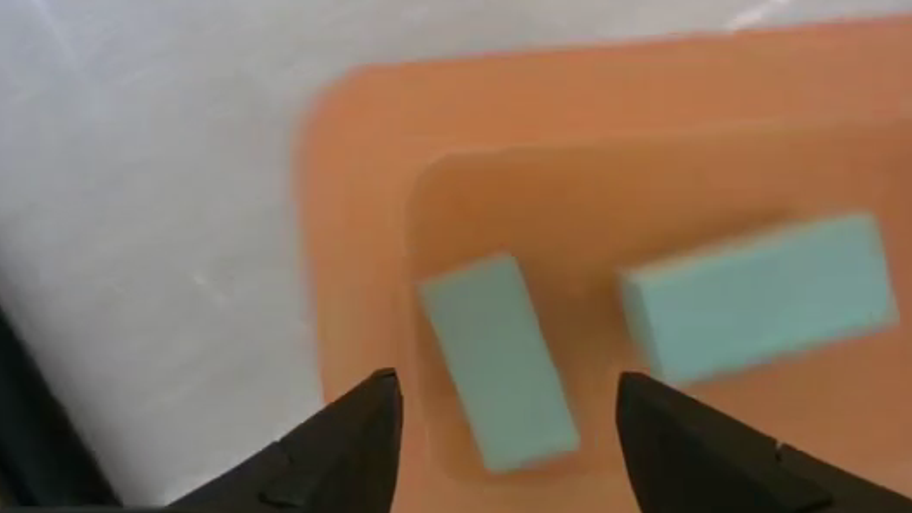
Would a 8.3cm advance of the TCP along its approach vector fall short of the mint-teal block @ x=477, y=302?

no

